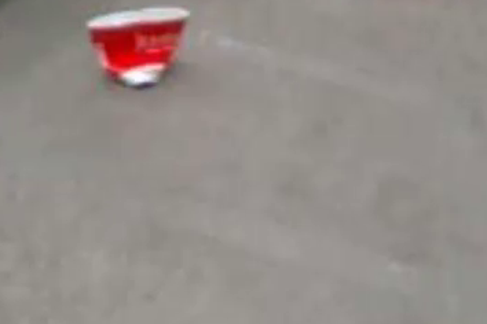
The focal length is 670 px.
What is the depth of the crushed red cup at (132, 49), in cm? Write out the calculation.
Actual size ~ 13.0 cm
Edge pixels: (97, 54), (179, 43)
Size in the image = sqrt((179 - 97)**2 + (54 - 43)**2) = 83 px
Distance = focal length * actual size / size in the image = 670 * 13.0 / 83 = 104.9 cm
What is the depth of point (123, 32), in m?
1.05
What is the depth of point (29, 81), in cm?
107.6
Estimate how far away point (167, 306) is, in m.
0.70
